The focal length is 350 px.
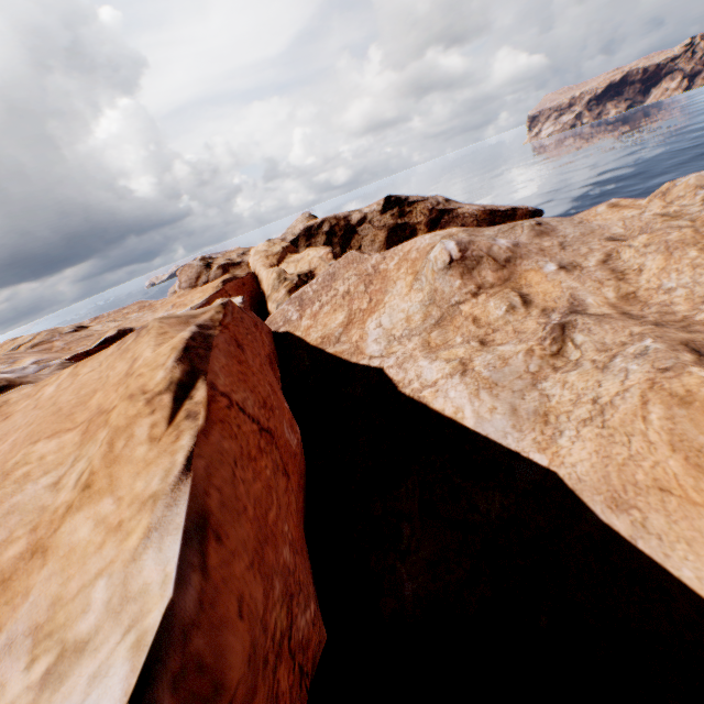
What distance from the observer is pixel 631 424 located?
973 centimetres

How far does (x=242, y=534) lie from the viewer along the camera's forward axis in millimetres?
3963

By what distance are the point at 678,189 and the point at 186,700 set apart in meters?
24.5

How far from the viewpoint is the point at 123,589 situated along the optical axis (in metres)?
3.06

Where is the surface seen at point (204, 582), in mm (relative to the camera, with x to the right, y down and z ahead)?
(-1304, 2032, 3104)

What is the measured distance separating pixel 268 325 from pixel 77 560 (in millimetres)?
23733

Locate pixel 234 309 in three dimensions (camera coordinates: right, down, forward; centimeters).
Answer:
(-326, -118, 978)

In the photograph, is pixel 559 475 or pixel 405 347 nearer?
pixel 559 475

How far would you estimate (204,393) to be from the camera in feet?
17.2

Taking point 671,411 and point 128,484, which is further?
point 671,411

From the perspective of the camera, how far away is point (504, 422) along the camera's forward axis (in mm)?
12508

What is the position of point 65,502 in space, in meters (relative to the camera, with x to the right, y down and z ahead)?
(-3.49, 1.83, 4.29)

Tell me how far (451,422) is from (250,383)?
879cm

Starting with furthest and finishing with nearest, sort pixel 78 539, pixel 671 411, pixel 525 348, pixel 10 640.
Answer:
1. pixel 525 348
2. pixel 671 411
3. pixel 78 539
4. pixel 10 640

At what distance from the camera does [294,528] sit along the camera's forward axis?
6637 millimetres

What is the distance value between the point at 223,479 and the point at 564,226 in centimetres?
2233

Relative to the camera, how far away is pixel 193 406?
5047 mm

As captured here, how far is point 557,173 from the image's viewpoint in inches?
2862

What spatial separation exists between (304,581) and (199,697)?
3853mm

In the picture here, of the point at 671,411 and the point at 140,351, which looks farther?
the point at 671,411

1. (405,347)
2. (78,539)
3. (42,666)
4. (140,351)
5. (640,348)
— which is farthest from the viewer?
(405,347)

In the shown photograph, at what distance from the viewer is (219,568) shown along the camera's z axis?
3.32m

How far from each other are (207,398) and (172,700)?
11.0 feet
